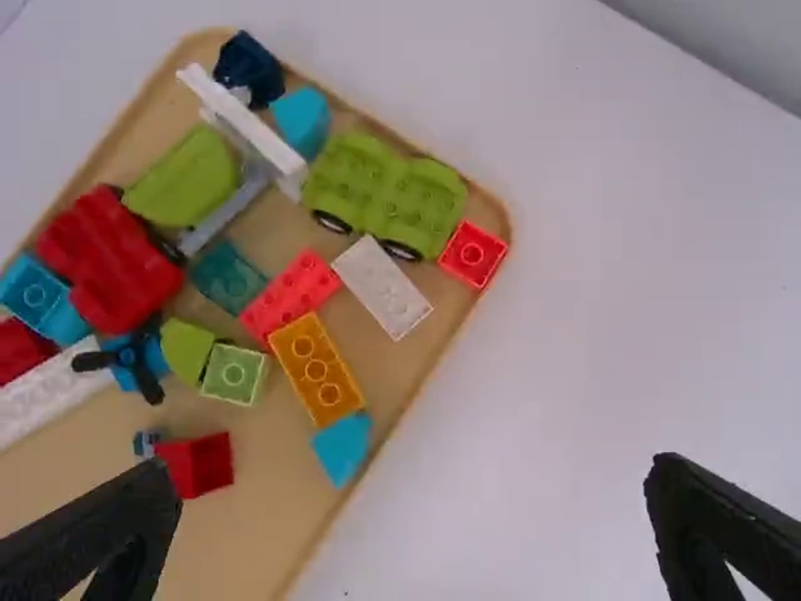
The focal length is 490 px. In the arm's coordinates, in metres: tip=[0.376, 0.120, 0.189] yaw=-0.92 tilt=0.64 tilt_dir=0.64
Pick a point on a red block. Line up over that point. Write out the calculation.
Red block: at (473, 253)
Where the gripper would land: (412, 422)
Gap right in the picture ≈ 0.039 m
Gap up in the picture ≈ 0.104 m
Picture right, in the arm's axes = (cos(yaw), sin(yaw)) = (cos(-0.92), sin(-0.92)) = (0.606, -0.796)
Picture up, in the arm's axes = (-sin(yaw), cos(yaw)) = (0.796, 0.606)
Move = gap right × picture right + gap up × picture up = 0.039 × (0.606, -0.796) + 0.104 × (0.796, 0.606) = (0.106, 0.032) m
New position = tip + move = (0.376, 0.120) + (0.106, 0.032) = (0.482, 0.152) m
Length of the move = √(0.106² + 0.032²) = 0.111 m
Already lined up (within 0.02 m)? 0.111 ≥ 0.02, so no
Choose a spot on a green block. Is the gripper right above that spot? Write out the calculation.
Green block: at (234, 368)
Where the gripper would land: (412, 422)
Gap right in the picture ≈ -0.105 m
Gap up in the picture ≈ 0.034 m
Picture right, in the arm's axes = (cos(yaw), sin(yaw)) = (cos(-0.92), sin(-0.92)) = (0.606, -0.796)
Picture up, in the arm's axes = (-sin(yaw), cos(yaw)) = (0.796, 0.606)
Move = gap right × picture right + gap up × picture up = -0.105 × (0.606, -0.796) + 0.034 × (0.796, 0.606) = (-0.037, 0.104) m
New position = tip + move = (0.376, 0.120) + (-0.037, 0.104) = (0.339, 0.224) m
Length of the move = √((-0.037)² + 0.104²) = 0.110 m
Lined up (within 0.02 m)? 0.110 ≥ 0.02, so no
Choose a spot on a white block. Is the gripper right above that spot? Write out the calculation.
White block: at (366, 268)
Where the gripper would land: (412, 422)
Gap right in the picture ≈ -0.029 m
Gap up in the picture ≈ 0.096 m
Picture right, in the arm's axes = (cos(yaw), sin(yaw)) = (cos(-0.92), sin(-0.92)) = (0.606, -0.796)
Picture up, in the arm's axes = (-sin(yaw), cos(yaw)) = (0.796, 0.606)
Move = gap right × picture right + gap up × picture up = -0.029 × (0.606, -0.796) + 0.096 × (0.796, 0.606) = (0.059, 0.081) m
New position = tip + move = (0.376, 0.120) + (0.059, 0.081) = (0.435, 0.201) m
Length of the move = √(0.059² + 0.081²) = 0.100 m
Lined up (within 0.02 m)? 0.100 ≥ 0.02, so no
